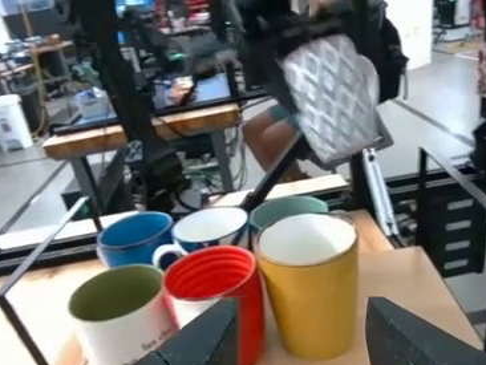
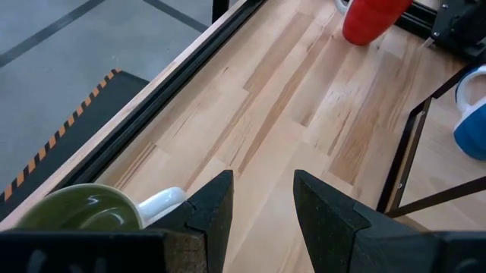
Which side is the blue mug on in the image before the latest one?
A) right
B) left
B) left
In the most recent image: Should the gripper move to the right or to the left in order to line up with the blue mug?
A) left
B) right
B) right
